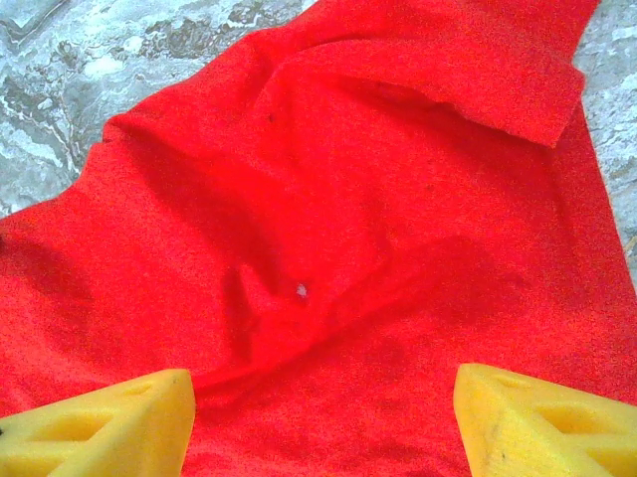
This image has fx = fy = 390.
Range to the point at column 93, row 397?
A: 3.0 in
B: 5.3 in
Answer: A
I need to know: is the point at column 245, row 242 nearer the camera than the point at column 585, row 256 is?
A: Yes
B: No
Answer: B
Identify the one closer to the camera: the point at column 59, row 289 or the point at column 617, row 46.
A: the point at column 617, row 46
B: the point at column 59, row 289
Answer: A
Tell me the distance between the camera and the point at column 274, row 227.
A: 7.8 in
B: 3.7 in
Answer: A
